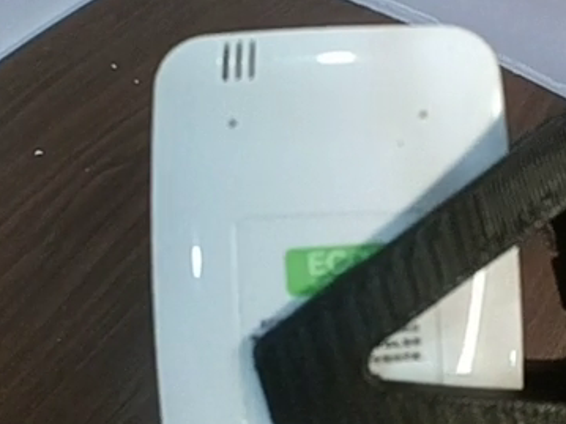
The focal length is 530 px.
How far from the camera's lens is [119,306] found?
1.052 ft

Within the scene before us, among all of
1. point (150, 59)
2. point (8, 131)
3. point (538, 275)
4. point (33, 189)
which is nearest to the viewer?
point (538, 275)

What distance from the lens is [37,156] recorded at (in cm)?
40.2

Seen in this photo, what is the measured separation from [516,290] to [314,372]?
0.097 ft

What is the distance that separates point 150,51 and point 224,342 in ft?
1.488

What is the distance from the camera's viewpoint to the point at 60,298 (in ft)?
1.066

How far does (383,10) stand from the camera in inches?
19.87

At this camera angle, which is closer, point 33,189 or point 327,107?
point 327,107

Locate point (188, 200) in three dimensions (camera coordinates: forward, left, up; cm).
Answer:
(7.5, 1.4, 0.2)

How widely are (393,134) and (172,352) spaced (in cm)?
4.4

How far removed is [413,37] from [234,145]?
0.032m

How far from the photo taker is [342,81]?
75mm

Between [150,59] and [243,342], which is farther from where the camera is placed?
[150,59]

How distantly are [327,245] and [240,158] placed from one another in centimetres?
1.7

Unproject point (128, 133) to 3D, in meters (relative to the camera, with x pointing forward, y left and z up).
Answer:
(0.412, 0.125, 0.062)

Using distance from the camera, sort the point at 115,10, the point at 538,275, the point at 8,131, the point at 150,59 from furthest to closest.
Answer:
the point at 115,10
the point at 150,59
the point at 8,131
the point at 538,275

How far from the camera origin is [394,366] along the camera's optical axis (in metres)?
0.067

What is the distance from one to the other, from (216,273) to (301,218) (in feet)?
0.047

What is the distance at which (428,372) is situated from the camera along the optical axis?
0.067 m

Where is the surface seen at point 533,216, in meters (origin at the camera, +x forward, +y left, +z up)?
(0.059, -0.030, -0.001)

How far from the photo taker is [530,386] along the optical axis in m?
0.065

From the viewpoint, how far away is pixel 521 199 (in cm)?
5.9

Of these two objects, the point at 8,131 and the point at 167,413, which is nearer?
the point at 167,413
